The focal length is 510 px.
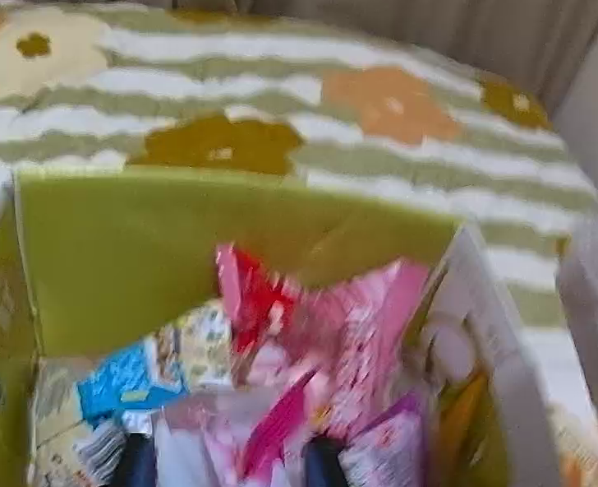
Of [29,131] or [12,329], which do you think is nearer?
[12,329]

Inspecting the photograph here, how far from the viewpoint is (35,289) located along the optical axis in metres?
0.243

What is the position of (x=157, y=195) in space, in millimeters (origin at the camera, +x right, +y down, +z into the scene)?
(-68, -25, 240)

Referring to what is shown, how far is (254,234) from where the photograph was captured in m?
0.268

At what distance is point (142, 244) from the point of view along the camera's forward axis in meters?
0.252

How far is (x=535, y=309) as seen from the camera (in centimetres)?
69.7

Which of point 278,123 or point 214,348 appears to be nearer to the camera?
point 214,348

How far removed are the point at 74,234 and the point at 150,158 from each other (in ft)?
1.591

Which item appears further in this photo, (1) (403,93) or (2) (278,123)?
(1) (403,93)

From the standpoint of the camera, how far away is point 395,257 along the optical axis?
0.289 metres

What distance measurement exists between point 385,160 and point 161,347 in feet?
2.252

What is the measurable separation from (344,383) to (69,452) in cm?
13.2

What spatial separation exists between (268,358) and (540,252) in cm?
69.4

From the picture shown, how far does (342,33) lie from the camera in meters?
1.088

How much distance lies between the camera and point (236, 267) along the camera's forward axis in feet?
0.861

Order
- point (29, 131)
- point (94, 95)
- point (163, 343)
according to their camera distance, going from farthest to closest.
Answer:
point (94, 95) → point (29, 131) → point (163, 343)

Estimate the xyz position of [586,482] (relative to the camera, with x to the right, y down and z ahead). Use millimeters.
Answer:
(195, 144, 266)

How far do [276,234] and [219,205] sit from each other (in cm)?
3.6

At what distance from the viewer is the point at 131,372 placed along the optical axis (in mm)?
200

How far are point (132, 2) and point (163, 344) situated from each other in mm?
1103

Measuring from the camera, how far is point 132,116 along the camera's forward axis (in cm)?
76.9

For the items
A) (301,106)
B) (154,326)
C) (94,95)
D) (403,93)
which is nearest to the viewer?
(154,326)

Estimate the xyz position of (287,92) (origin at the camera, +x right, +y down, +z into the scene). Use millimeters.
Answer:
(-16, -274, 889)
